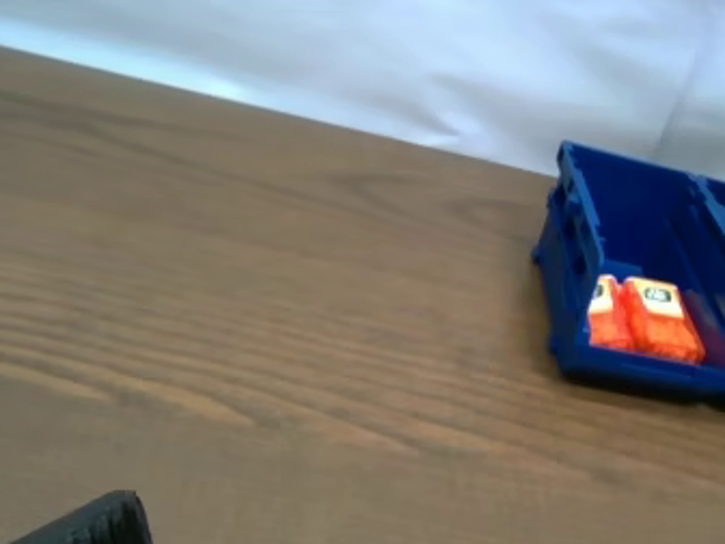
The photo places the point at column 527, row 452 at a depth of 33.2cm.
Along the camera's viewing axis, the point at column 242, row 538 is 27.5cm out.
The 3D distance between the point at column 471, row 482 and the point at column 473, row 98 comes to 36.5cm.
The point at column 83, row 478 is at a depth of 29.0cm.
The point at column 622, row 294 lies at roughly 40.5cm from the camera.
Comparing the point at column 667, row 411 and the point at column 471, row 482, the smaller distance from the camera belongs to the point at column 471, row 482.
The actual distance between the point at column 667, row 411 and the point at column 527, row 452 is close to 10.0cm.
